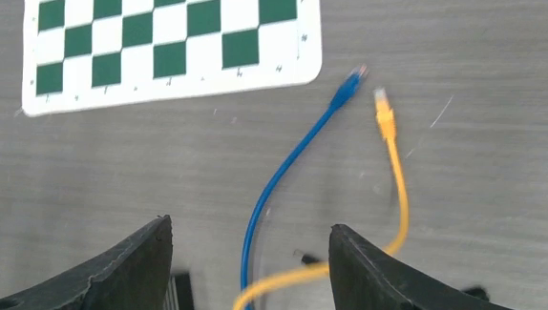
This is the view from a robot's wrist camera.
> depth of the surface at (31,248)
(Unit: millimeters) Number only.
423
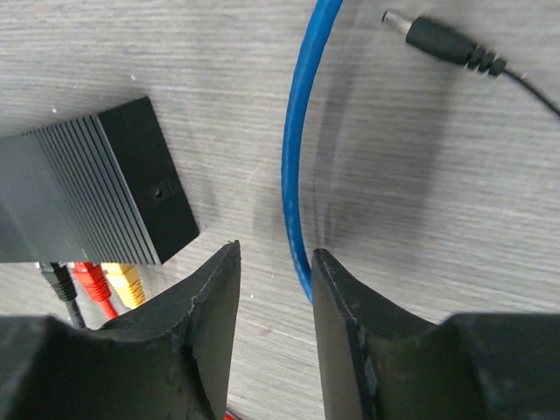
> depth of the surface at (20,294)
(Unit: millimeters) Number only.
286
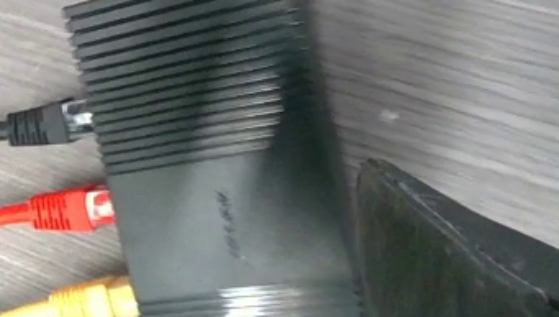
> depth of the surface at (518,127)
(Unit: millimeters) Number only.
208
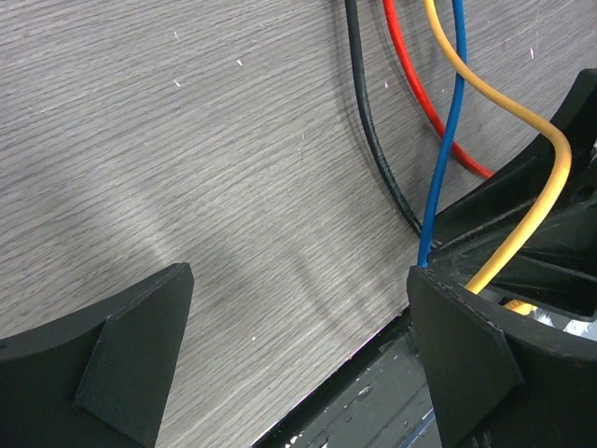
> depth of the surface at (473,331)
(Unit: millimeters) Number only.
92
